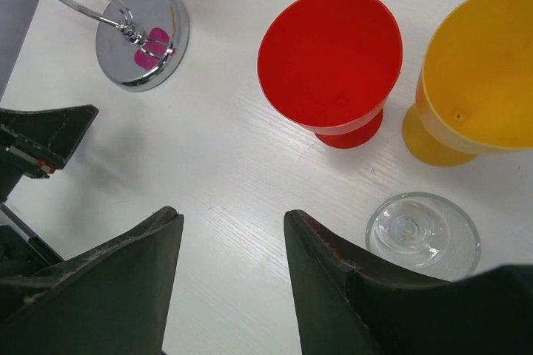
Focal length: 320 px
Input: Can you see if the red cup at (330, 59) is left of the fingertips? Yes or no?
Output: no
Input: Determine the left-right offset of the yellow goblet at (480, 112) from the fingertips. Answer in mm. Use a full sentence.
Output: Taken left-right from the claw, the yellow goblet at (480, 112) is located 186 mm to the right.
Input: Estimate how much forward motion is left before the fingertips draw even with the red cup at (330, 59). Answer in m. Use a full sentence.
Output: The axial distance from the jaws to the red cup at (330, 59) is 0.135 m.
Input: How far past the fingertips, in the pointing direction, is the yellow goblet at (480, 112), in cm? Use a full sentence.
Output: The remaining forward travel before the fingers are even with the yellow goblet at (480, 112) is 10.9 cm.
